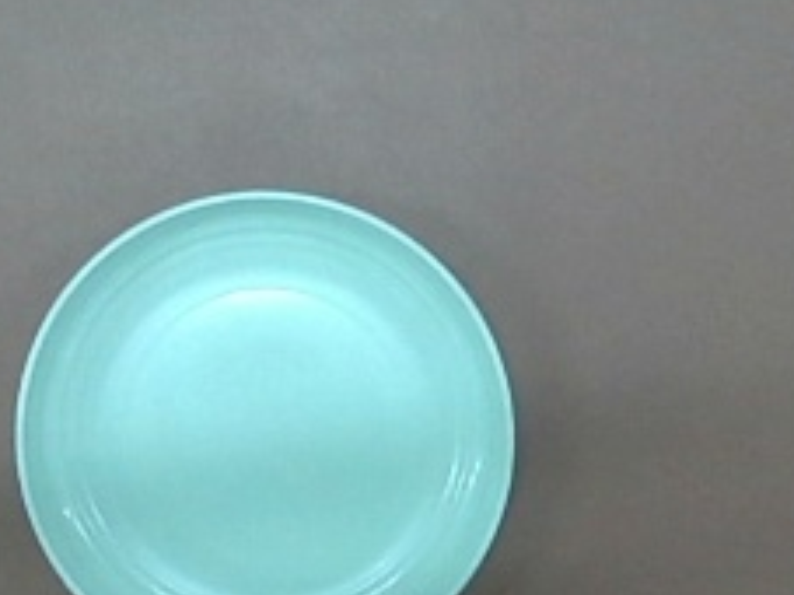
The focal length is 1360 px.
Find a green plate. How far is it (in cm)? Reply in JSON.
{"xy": [260, 407], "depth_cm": 55.6}
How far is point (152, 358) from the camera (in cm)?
55.1
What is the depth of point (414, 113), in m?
0.548
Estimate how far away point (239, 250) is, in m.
0.543
